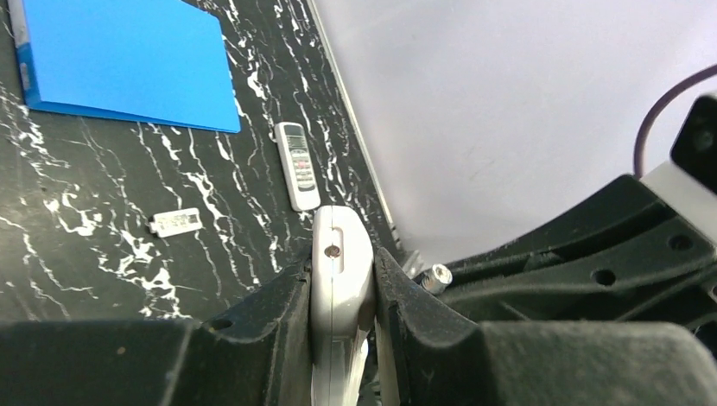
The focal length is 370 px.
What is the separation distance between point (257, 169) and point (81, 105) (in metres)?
0.222

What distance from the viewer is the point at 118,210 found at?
34.2 cm

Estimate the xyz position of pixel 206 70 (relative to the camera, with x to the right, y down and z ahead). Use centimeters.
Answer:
(-18.8, -16.4, 45.6)

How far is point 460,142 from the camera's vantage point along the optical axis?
748 mm

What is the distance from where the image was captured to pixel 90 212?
32.1 cm

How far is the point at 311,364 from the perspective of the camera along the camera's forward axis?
11.8cm

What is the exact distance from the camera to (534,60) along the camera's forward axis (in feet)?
2.105

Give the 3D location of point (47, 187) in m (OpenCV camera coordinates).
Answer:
(-0.255, -0.013, 0.298)

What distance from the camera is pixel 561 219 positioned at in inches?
7.35

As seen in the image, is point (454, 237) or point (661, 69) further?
point (454, 237)

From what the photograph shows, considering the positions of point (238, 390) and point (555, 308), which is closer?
point (238, 390)

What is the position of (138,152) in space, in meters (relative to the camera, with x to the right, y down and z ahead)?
(-0.221, -0.051, 0.370)

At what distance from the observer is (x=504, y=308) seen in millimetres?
171

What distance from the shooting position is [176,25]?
0.430m

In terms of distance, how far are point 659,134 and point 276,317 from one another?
0.728 meters

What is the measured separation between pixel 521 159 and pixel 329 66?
0.408 m

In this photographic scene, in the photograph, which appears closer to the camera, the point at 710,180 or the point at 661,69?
the point at 710,180

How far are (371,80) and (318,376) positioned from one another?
74.0 cm

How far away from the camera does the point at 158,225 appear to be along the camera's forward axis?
0.366 meters

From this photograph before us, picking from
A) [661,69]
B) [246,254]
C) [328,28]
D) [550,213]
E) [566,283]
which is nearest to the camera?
[566,283]

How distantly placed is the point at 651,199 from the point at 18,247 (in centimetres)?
41.0

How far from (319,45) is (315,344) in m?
0.694

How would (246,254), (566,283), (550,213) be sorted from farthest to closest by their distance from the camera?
(550,213) → (246,254) → (566,283)
